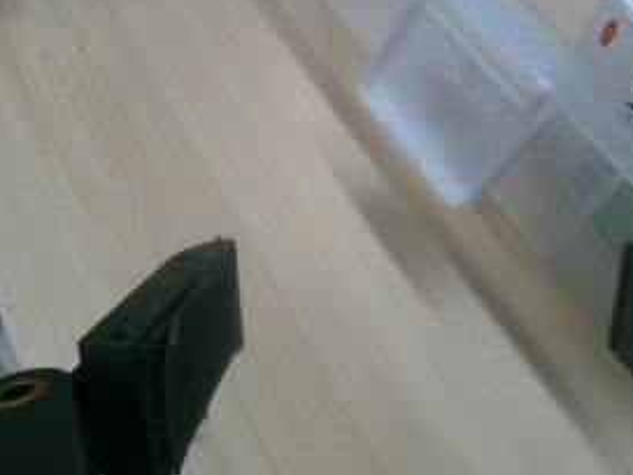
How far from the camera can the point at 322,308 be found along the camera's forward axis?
22.2cm

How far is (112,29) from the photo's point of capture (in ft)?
0.953

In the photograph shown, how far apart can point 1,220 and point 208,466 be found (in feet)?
0.496

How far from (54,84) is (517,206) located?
24.4cm

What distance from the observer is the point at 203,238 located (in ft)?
0.786

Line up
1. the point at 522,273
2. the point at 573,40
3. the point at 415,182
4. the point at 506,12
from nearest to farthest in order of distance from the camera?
the point at 506,12 < the point at 522,273 < the point at 415,182 < the point at 573,40

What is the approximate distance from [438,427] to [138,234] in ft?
0.519

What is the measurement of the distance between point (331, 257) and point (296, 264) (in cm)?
1.6

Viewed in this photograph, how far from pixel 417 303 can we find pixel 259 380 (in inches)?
2.92

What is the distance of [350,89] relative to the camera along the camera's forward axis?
262mm

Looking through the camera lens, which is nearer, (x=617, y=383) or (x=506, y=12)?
(x=506, y=12)

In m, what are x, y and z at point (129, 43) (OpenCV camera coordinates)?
(-0.100, -0.105, 0.286)

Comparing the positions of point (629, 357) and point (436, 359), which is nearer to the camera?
point (629, 357)

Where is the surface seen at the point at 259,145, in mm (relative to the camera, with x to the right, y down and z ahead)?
(-27, -45, 255)

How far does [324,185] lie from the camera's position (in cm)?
24.3

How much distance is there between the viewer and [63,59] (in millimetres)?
285

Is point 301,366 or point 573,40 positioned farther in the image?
point 573,40

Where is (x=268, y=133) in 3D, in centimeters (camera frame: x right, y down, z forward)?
(-2.3, -5.2, 25.6)

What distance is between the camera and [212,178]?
0.821 ft

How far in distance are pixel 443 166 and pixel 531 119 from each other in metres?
0.039

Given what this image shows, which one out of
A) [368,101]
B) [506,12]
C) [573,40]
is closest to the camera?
[506,12]

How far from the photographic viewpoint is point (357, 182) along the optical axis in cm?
24.2

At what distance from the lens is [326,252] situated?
0.757 feet
